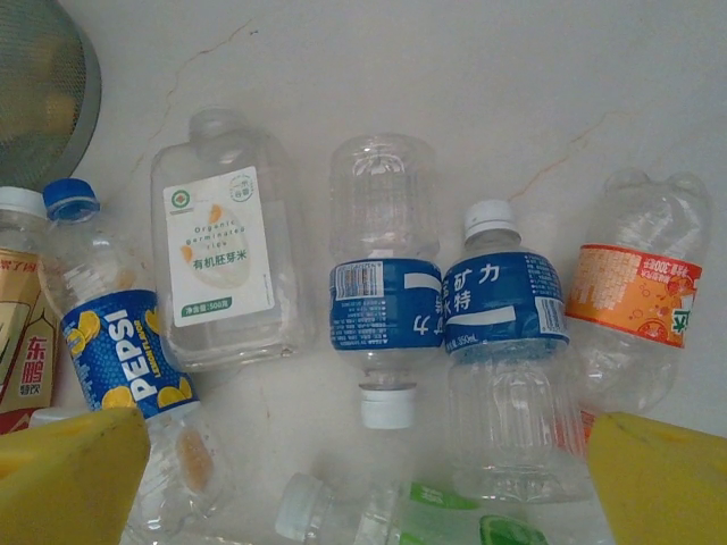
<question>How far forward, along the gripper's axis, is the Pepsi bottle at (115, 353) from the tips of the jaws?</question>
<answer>13.2 centimeters.</answer>
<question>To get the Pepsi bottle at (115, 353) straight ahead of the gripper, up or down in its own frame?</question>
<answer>Down.</answer>
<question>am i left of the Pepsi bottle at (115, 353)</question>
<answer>No.</answer>
